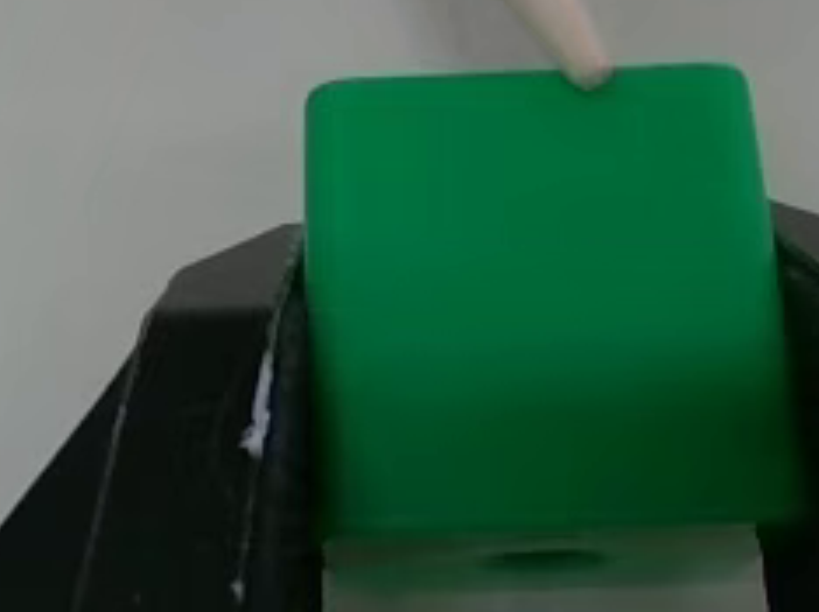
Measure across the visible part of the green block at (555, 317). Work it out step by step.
Real size ~ 2.6 cm
Edge pixels: (313, 334), (778, 302)
Apparent size = sqrt((778 - 313)**2 + (334 - 302)**2) = 466 px
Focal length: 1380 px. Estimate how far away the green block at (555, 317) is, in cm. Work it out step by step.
Distance from the camera = focal length * real size / apparent size = 1380 * 2.6 / 466 = 7.7 cm
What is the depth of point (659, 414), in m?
0.075
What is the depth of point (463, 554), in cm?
7.9
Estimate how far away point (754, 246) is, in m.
0.079
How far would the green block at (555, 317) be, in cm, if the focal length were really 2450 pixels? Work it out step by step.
Distance from the camera = focal length * real size / apparent size = 2450 * 2.6 / 466 = 13.7 cm
